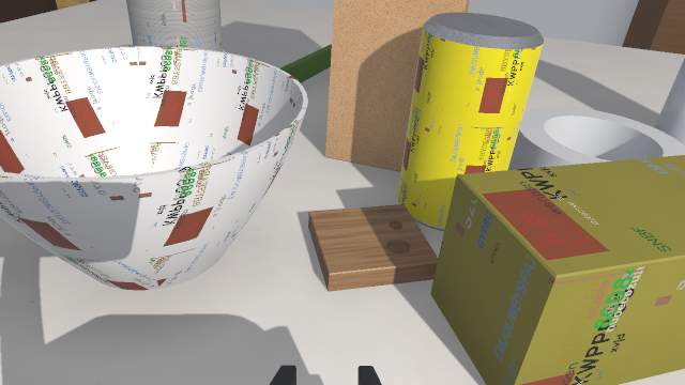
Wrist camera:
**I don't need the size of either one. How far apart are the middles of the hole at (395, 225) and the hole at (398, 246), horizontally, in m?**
0.021m.

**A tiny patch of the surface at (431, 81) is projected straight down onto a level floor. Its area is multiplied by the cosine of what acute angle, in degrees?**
90 deg.

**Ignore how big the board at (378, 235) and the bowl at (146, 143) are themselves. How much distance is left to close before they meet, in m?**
0.036m.

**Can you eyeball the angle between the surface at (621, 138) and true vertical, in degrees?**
0 deg.

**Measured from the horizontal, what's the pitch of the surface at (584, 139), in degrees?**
90 deg.

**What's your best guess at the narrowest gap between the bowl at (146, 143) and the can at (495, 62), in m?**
0.069m.

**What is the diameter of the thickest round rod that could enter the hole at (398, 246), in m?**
0.014m.

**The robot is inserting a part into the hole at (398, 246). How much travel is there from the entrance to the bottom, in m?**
0.004m.

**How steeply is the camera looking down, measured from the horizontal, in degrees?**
31 deg.

